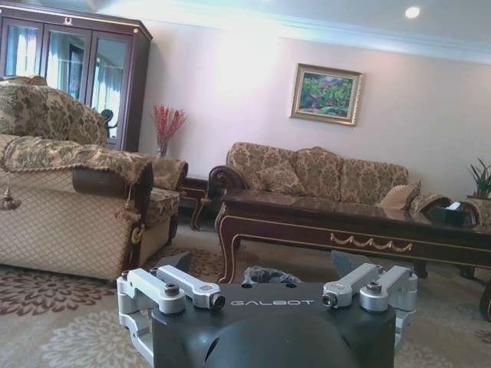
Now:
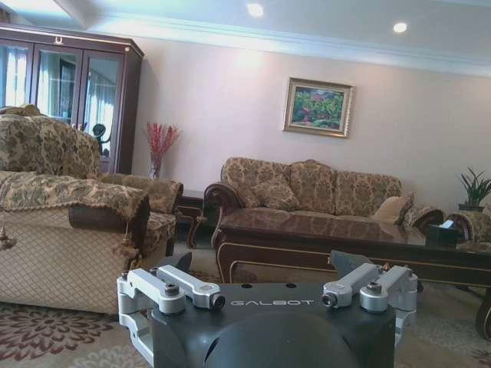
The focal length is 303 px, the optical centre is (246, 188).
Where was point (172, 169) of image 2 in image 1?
[178, 153]
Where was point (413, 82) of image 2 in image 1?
[424, 70]
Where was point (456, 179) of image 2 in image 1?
[465, 169]
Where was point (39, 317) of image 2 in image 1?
[42, 281]
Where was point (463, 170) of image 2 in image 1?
[473, 161]
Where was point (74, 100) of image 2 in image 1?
[82, 81]
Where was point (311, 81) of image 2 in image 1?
[320, 68]
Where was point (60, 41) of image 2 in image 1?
[69, 22]
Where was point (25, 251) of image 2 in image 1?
[29, 216]
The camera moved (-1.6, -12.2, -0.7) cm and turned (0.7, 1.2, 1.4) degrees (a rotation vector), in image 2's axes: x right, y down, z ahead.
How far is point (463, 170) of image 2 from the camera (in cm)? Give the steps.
Same point in image 1: (473, 161)
Lens distortion: small
Corrected for the turn = (473, 161) rotated by (-0.7, -1.2, -1.4) degrees = (462, 160)
Disparity in y = 160 - 170 = -10 px
Pixels from centre = 160 - 188 = -28 px
Depth = (focal length × move down - pixels from centre × move ahead) / disparity = (303 × (-12.2) - (-28) × (-0.7)) / (-10) = (-3696.6 - 19.6) / (-10) = -3716.2 / (-10) = 371.6 cm
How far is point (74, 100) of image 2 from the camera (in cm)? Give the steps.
Same point in image 1: (82, 81)
Lens distortion: small
Corrected for the turn = (82, 81) rotated by (-0.7, -1.2, -1.4) degrees = (72, 88)
Disparity in y = 88 - 100 = -12 px
Pixels from centre = 88 - 188 = -100 px
Depth = (focal length × move down - pixels from centre × move ahead) / disparity = (303 × (-12.2) - (-100) × (-0.7)) / (-12) = (-3696.6 - 70) / (-12) = -3766.6 / (-12) = 313.9 cm
